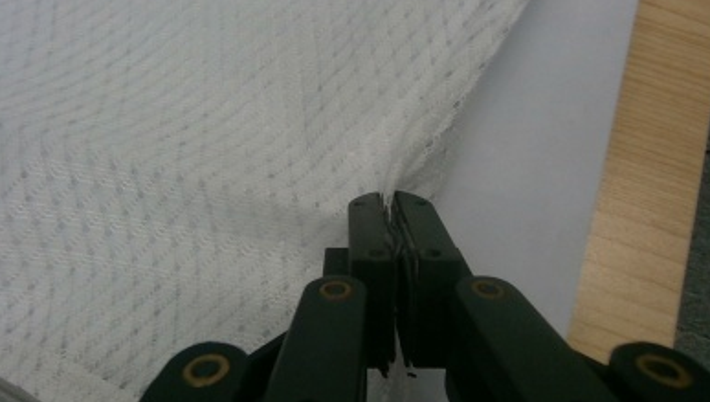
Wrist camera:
Query: how far away is the surface at <87, 285> from the camera in this shot
Measure in centimeters. Use a full sentence.
Result: Along the camera's viewing axis, the surface at <87, 285> is 11.8 cm out.
Query: how far away is the surface at <321, 15> from the camera in this shot
Measure in centimeters. Use a full sentence.
Result: Along the camera's viewing axis, the surface at <321, 15> is 15.8 cm out.
Query: how far away is the surface at <610, 112> from the camera in this shot
Measure in centimeters. Use a full sentence.
Result: Along the camera's viewing axis, the surface at <610, 112> is 15.2 cm out.
Query: how far away is the surface at <77, 223> from the camera in this shot
Measure in centimeters. Use a full sentence.
Result: Along the camera's viewing axis, the surface at <77, 223> is 12.6 cm out.
Query: how far away is the surface at <621, 243> from the camera in this shot
Measure in centimeters. Use a full sentence.
Result: Along the camera's viewing axis, the surface at <621, 243> is 14.2 cm out.
